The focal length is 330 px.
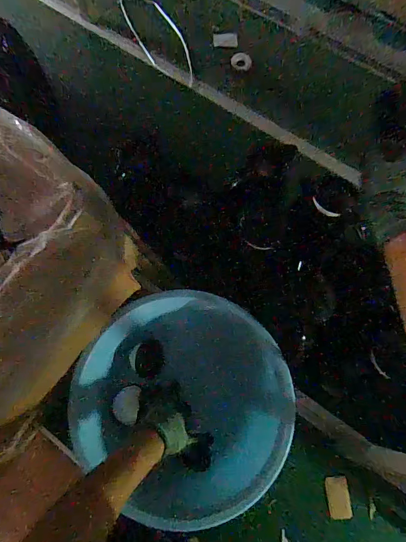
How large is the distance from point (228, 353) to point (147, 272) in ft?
0.738

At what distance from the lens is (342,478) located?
2.091 feet

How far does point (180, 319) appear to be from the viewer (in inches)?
25.80

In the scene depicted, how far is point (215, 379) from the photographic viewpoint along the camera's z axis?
2.041 feet

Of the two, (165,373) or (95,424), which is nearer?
(95,424)

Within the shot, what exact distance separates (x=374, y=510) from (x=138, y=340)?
0.532 meters

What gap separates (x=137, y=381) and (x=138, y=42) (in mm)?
976

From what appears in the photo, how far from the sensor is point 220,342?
0.637 meters

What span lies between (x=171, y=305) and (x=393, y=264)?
15.40 inches

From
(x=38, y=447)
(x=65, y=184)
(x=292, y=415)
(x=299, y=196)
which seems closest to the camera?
(x=65, y=184)

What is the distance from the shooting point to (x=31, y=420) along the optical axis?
1.574 ft

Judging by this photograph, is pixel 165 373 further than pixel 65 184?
Yes

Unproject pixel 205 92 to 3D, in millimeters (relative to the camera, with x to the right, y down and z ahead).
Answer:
(5, -484, 925)

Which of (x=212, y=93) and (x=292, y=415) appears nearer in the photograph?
(x=292, y=415)

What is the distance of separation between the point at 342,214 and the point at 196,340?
34.9cm

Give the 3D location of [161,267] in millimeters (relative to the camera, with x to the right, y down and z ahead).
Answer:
(-86, -6, 673)

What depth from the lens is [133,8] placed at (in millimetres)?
1032

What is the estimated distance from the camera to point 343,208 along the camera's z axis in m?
0.582

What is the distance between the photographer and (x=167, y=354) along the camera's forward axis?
643 mm

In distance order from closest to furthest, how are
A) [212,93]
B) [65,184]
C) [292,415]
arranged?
1. [65,184]
2. [292,415]
3. [212,93]

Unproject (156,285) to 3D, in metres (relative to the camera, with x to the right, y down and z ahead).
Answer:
(-0.095, 0.030, 0.670)

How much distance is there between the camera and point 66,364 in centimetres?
53.8

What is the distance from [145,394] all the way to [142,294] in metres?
0.191
